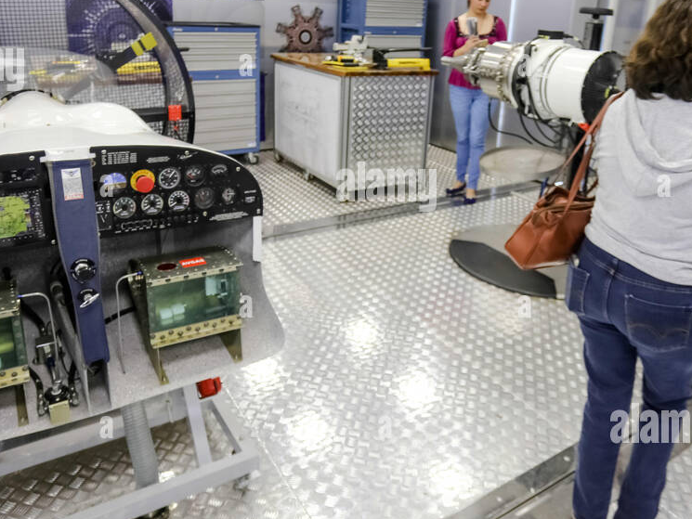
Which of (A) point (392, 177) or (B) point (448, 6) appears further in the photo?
(B) point (448, 6)

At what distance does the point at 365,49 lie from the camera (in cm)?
490

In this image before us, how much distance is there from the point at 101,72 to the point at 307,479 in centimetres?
153

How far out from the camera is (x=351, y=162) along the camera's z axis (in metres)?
4.66

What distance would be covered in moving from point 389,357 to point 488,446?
25.8 inches

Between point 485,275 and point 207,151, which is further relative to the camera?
point 485,275

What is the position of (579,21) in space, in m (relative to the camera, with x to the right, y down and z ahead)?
(1.91, -1.95, 4.68)

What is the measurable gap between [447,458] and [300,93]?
364 cm

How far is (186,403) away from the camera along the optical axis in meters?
2.07

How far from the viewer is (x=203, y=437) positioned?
6.66 feet

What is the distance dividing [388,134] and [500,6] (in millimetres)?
1947

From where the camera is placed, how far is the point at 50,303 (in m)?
1.72

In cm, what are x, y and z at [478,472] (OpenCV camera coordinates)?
(48, 76, 216)

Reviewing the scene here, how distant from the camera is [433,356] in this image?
9.20 ft

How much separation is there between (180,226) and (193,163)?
220mm

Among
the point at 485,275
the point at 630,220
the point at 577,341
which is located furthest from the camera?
the point at 485,275

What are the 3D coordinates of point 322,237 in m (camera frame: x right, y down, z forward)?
(-0.15, -0.16, 4.02)

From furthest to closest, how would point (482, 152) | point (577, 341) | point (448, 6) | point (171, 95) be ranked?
1. point (448, 6)
2. point (482, 152)
3. point (577, 341)
4. point (171, 95)

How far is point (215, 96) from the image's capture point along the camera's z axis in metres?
5.17

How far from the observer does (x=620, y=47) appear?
16.4ft

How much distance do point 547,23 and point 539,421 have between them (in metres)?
3.92

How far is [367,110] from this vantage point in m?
4.56

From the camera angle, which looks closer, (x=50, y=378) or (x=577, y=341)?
(x=50, y=378)
